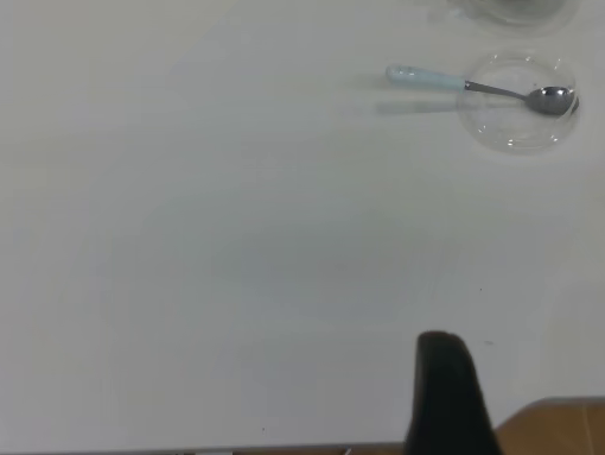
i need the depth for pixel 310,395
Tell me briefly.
46.2 centimetres, roughly.
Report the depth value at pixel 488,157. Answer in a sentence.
It's 52.7 centimetres away.
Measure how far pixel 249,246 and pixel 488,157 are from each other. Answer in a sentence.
The distance is about 18.5 centimetres.
